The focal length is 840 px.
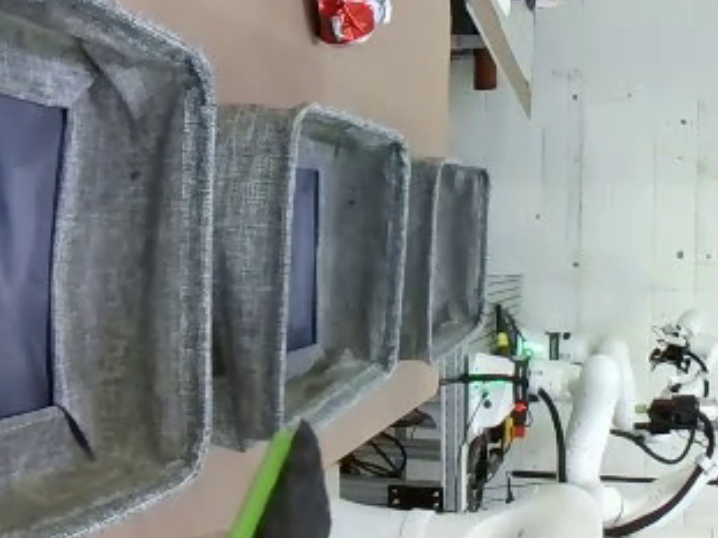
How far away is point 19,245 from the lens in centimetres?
39.7

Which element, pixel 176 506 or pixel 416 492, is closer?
pixel 176 506

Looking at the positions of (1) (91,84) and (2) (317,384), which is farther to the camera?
(2) (317,384)

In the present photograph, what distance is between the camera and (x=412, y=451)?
7.383 ft

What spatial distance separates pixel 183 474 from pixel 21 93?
0.671 ft

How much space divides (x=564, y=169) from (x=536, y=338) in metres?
1.235

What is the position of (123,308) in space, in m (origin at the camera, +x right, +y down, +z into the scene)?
(-0.131, 0.022, 0.453)

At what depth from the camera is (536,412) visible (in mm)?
2422

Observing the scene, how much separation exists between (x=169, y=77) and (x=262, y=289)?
13.9 cm

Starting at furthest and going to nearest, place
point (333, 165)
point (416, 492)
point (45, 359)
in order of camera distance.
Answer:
point (416, 492)
point (333, 165)
point (45, 359)

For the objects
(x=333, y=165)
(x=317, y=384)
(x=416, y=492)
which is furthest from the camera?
(x=416, y=492)

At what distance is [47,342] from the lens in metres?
0.422

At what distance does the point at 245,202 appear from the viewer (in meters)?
0.498

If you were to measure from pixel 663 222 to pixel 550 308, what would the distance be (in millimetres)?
588

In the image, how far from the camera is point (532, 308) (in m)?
3.412

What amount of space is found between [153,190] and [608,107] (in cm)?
316.3

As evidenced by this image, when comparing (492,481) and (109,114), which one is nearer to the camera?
(109,114)

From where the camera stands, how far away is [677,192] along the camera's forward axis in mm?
3234

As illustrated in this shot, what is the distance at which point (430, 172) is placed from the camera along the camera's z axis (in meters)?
0.844

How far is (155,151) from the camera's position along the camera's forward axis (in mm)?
445

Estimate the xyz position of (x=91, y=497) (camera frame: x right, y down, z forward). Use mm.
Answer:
(-130, 108, 378)

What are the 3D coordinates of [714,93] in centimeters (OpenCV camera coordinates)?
(145.1, -72.4, 317.3)

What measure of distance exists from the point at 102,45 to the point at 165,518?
0.308 metres
